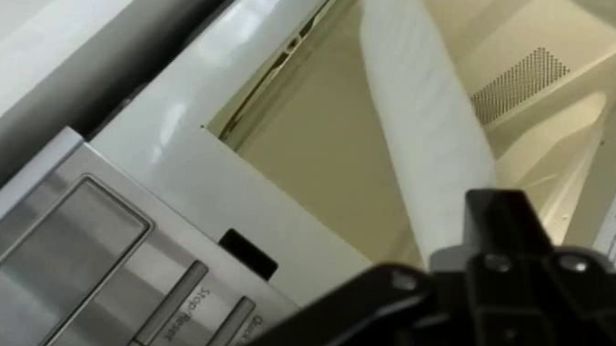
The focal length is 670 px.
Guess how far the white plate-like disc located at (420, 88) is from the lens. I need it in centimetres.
19.5 cm
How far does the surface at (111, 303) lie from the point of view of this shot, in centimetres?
23.1 cm
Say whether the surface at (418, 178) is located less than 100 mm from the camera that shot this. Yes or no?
no
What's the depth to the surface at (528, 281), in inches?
4.6 in
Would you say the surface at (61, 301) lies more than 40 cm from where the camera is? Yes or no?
no
